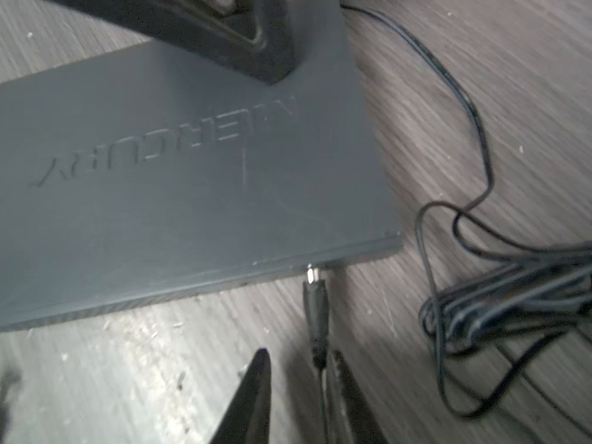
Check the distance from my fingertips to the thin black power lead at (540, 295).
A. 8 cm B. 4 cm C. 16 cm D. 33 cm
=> A
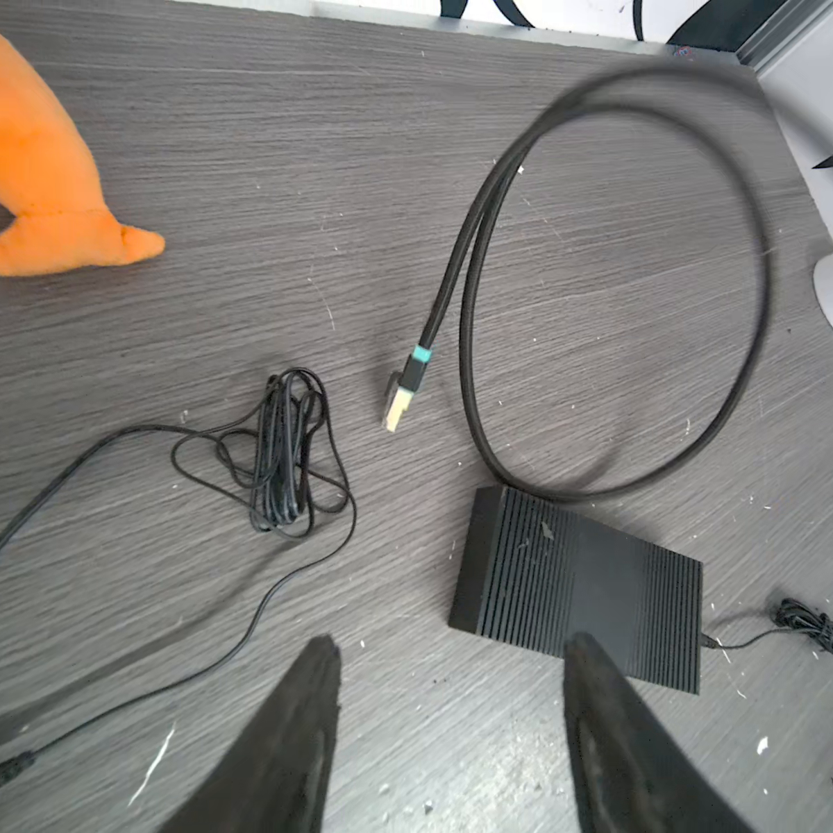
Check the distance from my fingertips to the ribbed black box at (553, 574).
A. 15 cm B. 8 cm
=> A
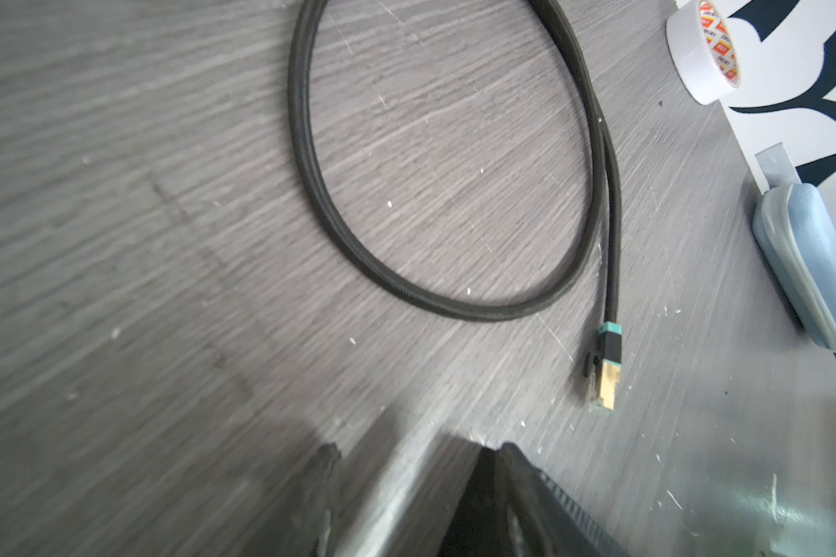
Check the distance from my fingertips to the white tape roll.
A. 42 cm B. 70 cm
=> A
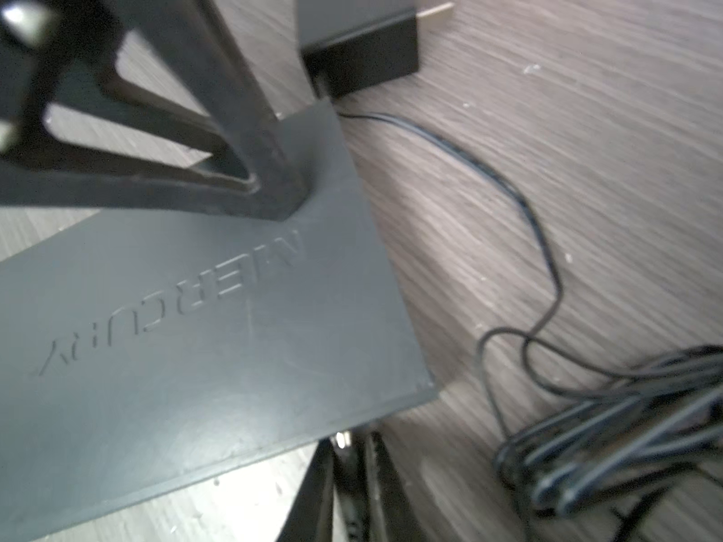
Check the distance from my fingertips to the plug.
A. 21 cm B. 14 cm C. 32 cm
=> B
